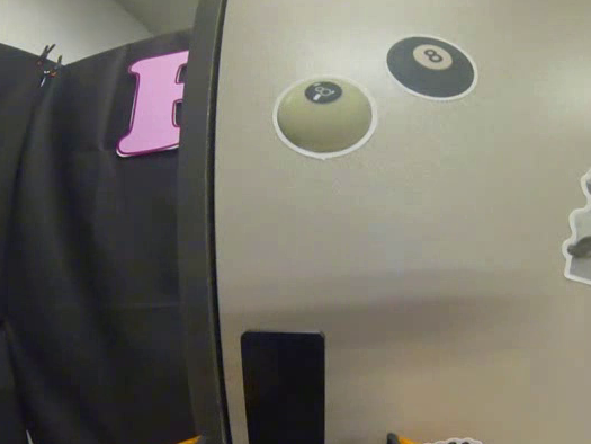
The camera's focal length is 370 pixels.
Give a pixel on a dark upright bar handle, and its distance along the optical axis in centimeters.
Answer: (283, 442), 14.2 cm
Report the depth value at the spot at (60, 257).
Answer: approx. 72.8 cm
